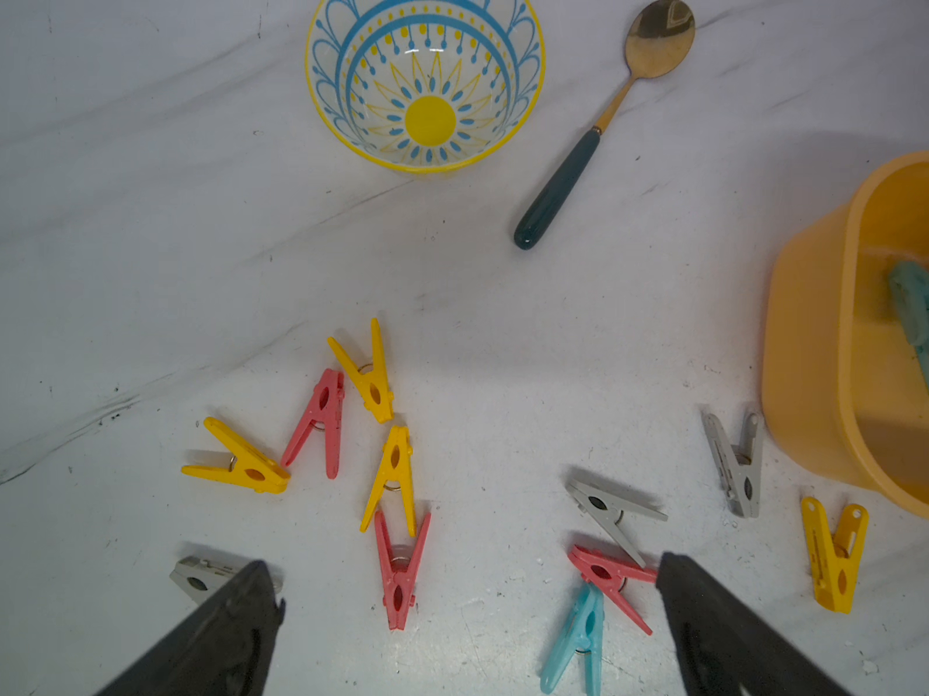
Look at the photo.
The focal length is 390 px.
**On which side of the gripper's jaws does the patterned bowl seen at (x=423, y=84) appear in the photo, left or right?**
left

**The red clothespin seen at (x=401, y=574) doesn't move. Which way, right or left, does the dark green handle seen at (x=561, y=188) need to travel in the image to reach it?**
left

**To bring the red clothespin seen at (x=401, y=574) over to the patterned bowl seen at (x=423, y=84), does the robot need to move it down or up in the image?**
up

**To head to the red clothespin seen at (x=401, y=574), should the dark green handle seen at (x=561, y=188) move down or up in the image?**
down

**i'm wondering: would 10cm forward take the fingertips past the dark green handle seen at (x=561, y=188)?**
no

